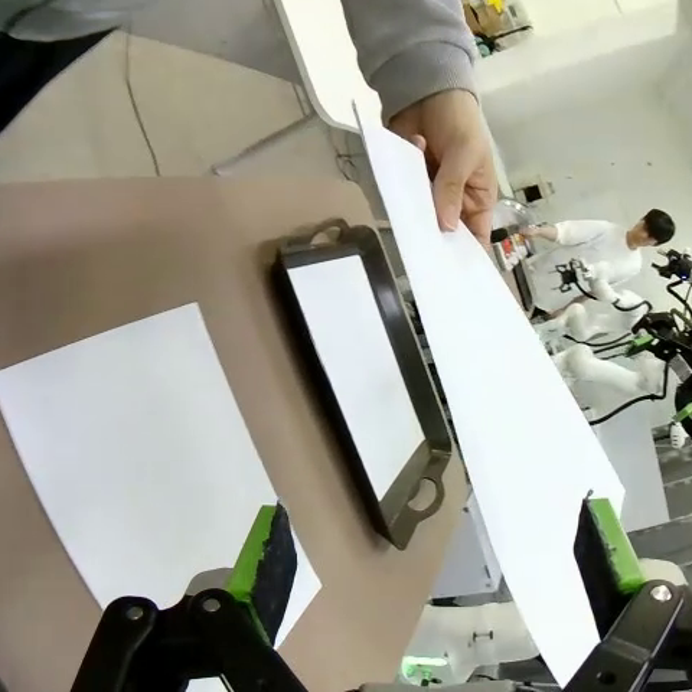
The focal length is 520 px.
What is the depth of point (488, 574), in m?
2.231
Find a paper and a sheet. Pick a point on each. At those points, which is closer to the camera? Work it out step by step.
Paper: at (335, 296), depth ~ 65.4 cm
Sheet: at (130, 436), depth ~ 32.3 cm
Comparison: 32.3 < 65.4
Answer: sheet
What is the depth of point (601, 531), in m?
0.115
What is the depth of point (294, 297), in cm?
53.0
